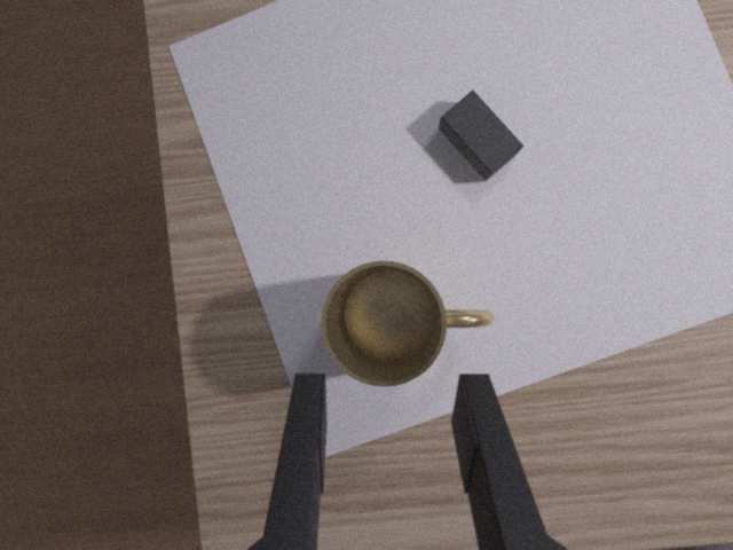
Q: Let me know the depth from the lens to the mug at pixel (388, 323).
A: Somewhere near 0.424 m.
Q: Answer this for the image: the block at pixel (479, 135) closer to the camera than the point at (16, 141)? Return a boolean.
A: true
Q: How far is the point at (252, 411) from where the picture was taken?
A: Maybe 0.435 m.
